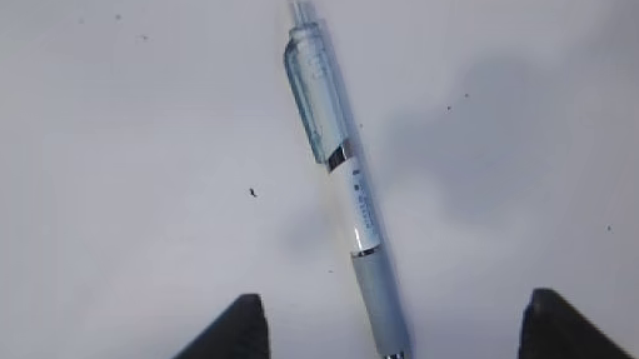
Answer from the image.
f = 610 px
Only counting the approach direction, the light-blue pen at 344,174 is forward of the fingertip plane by 105 mm.
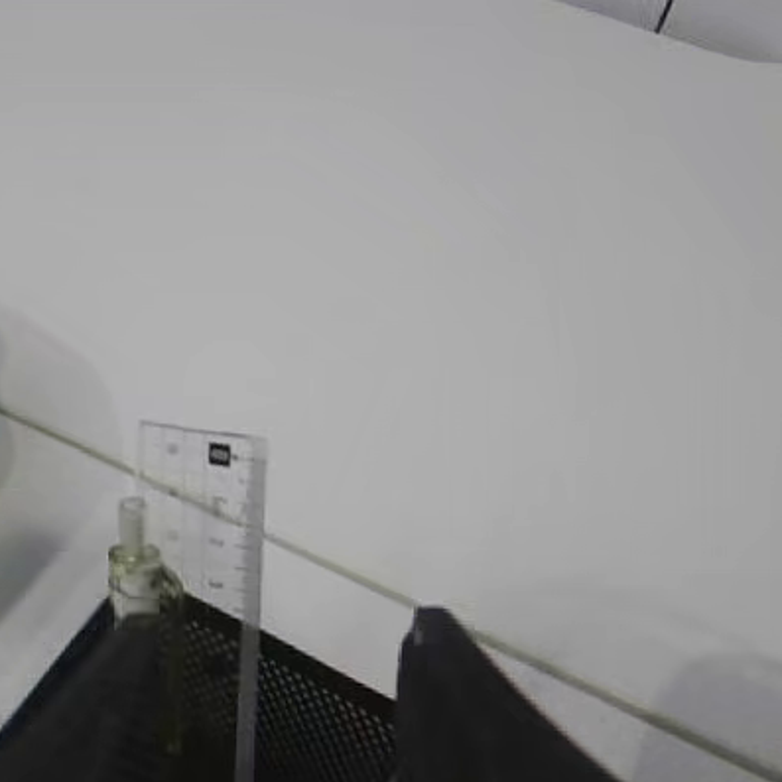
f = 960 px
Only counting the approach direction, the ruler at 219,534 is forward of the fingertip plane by 76 mm.
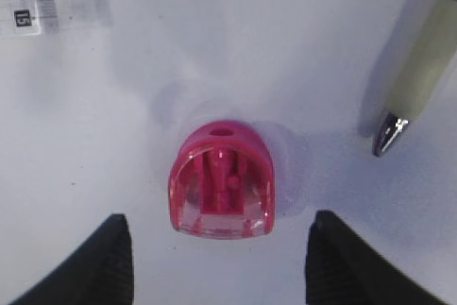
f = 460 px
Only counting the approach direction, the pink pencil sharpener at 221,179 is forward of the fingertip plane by 34 mm.
